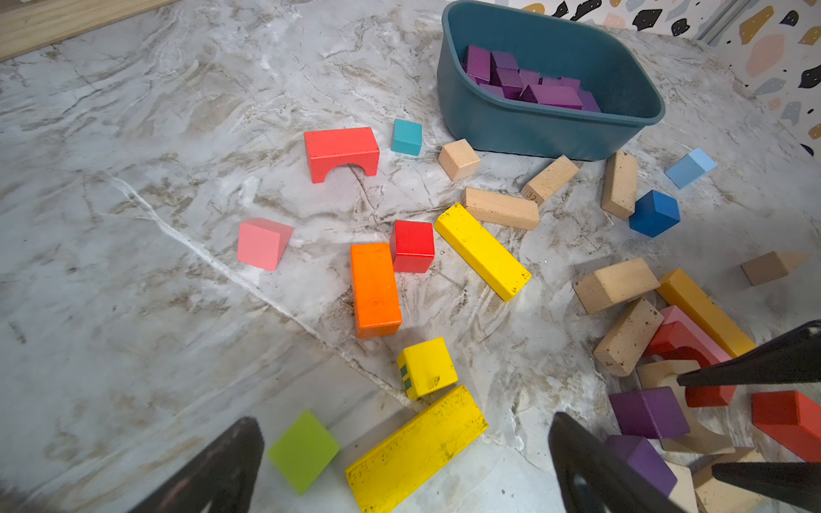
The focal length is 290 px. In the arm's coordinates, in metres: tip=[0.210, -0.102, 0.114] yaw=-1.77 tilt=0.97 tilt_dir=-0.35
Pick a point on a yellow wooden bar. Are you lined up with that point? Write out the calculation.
Yellow wooden bar: pixel (418, 449)
Spot straight below the gripper: (371, 426)
Gap right in the image ≈ 0.027 m
Gap up in the image ≈ -0.011 m
Image right, in the arm's axes = (cos(yaw), sin(yaw)) = (cos(-1.77), sin(-1.77)) = (-0.198, -0.980)
Image up, in the arm's axes = (-sin(yaw), cos(yaw)) = (0.980, -0.198)
Move = gap right · image right + gap up · image up = 0.027 · (-0.198, -0.980) + (-0.011) · (0.980, -0.198) = (-0.016, -0.024) m
Goal = tip + move = (0.210, -0.102) + (-0.016, -0.024) = (0.194, -0.126) m
Distance to move = √((-0.016)² + (-0.024)²) = 0.029 m
Lined up (within 0.02 m)? 0.029 ≥ 0.02, so no
